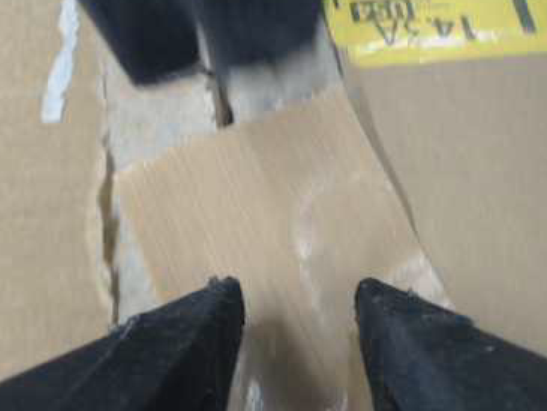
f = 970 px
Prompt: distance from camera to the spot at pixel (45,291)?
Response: 178 millimetres.

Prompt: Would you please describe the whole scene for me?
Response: This is a slightly blurry close-up of a brown cardboard surface with a torn area, partly covered by a smooth tan patch that looks like tape. Two dark gripper fingers reach in from the bottom, and a dark object sits at the top. Part of a yellow label with black printing is visible in the top right corner.

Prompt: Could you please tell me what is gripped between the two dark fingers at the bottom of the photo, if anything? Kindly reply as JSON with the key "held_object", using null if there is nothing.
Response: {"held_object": null}

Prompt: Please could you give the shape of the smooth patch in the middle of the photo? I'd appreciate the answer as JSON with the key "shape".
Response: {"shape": "rectangular"}

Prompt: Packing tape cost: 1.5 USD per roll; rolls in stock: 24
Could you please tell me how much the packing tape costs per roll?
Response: 1.5 USD per roll

